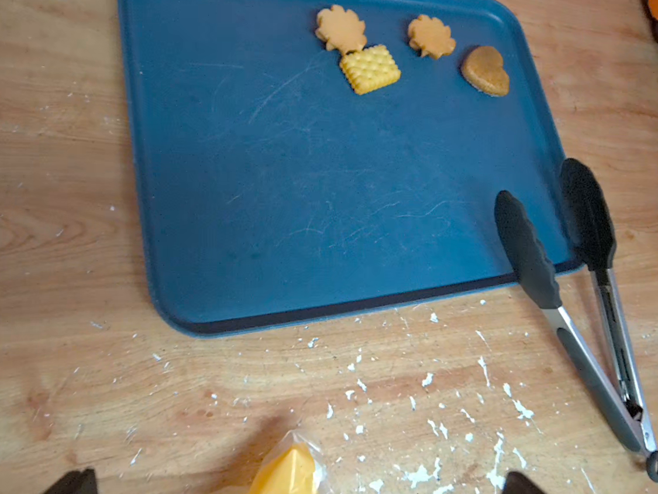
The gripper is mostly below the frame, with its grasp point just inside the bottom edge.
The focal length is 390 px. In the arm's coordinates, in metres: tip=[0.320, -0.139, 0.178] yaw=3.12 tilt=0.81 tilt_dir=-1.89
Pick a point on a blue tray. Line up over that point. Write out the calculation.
Blue tray: pixel (278, 202)
Where the gripper would land: (220, 435)
Gap right in the picture: about 0.032 m
Gap up in the picture: about 0.147 m
Picture right, in the arm's axes = (cos(yaw), sin(yaw)) = (cos(3.12), sin(3.12)) = (-1.000, 0.022)
Picture up, in the arm's axes = (-sin(yaw), cos(yaw)) = (-0.022, -1.000)
Move = gap right * picture right + gap up * picture up = 0.032 * (-1.000, 0.022) + 0.147 * (-0.022, -1.000) = (-0.035, -0.146) m
Target = tip + move = (0.320, -0.139) + (-0.035, -0.146) = (0.285, -0.285) m
Length of the move = sqrt((-0.035)^2 + (-0.146)^2) = 0.150 m
Already lined up (within 0.02 m)? 0.150 >= 0.02, so no
